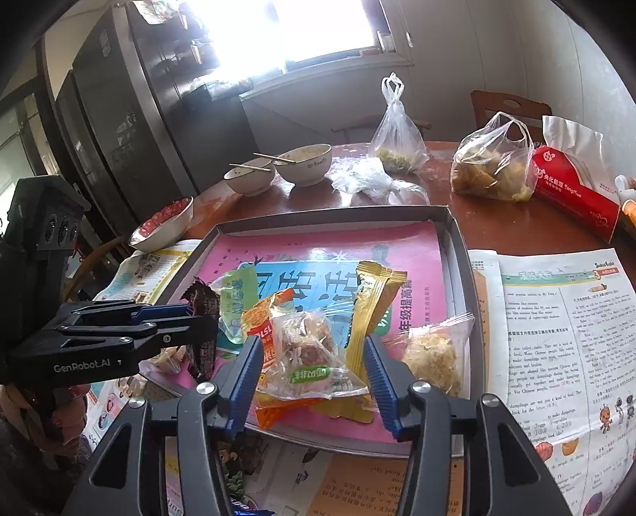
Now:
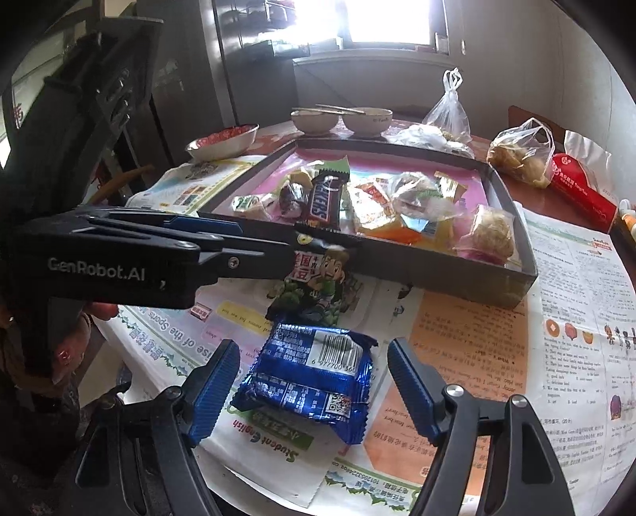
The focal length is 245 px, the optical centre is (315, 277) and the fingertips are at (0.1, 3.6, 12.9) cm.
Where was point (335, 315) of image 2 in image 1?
[238, 483]
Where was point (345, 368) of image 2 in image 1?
out of view
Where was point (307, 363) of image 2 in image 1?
out of view
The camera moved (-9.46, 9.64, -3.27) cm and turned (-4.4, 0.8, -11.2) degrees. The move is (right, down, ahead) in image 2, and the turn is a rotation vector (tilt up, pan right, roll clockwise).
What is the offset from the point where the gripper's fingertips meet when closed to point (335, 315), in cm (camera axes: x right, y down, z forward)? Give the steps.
Same point in image 1: (238, 483)
Lens distortion: too large to triangulate
Estimated depth ≈ 16.0 cm
Right of the camera = (x - centre x) · depth / focal length = (335 - 315) · 16.0 / 245 = 1.3 cm
Down from the camera = (y - centre y) · depth / focal length = (315 - 277) · 16.0 / 245 = 2.5 cm
From the fingertips = (right, down, depth) - fingertips = (1.3, 2.5, 16.0) - (0.1, 3.6, 12.9) = (1.2, -1.1, 3.1) cm
Between the fingers? no
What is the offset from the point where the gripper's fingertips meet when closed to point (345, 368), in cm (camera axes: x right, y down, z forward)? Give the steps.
Same point in image 1: out of view, so can't triangulate
Estimated depth ≈ 11.8 cm
Right of the camera ≈ 1.5 cm
Down from the camera ≈ 4.6 cm
From the fingertips = (right, down, depth) - fingertips = (1.5, 4.6, 11.8) - (0.1, 3.6, 12.9) = (1.4, 1.0, -1.1) cm
Between the fingers? yes
